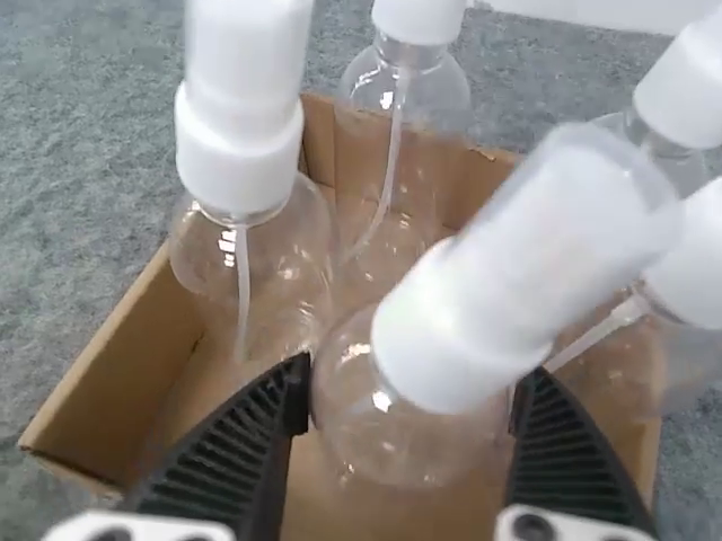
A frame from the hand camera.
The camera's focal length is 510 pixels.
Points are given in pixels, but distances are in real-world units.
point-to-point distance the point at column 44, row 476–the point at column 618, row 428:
18.8 cm
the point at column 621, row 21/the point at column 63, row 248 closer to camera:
The point at column 63, row 248
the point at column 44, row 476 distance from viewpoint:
17.5 cm
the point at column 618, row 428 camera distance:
15.0 cm
